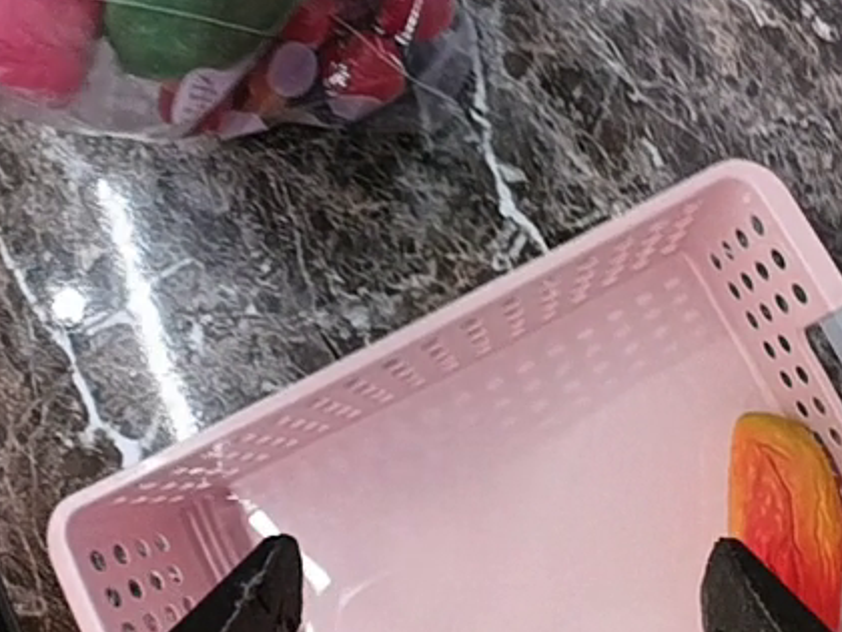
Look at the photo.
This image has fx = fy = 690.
**Lateral shift needed to align the end effector with the pink basket @ (500, 482)?**
Left: 0.1 centimeters

**Going 7.2 centimeters along the direction the fingers point: short of the pink basket @ (500, 482) still? (yes/no)**
Yes

